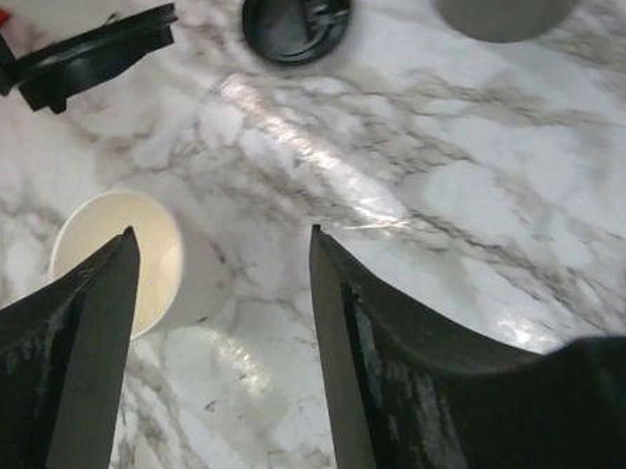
Operator: Estimate how far from the lens the black lid located at (295, 11) is.
[a] 43.0 cm
[b] 71.0 cm
Robot: a
Operator: How far is the cup located at (183, 277) from my fingertips?
[a] 8.1 cm
[b] 16.0 cm
[c] 31.9 cm
Robot: b
Operator: Does the black lid located at (295, 11) appear on the left or right relative to the tool tip?
[a] right
[b] left
Robot: a
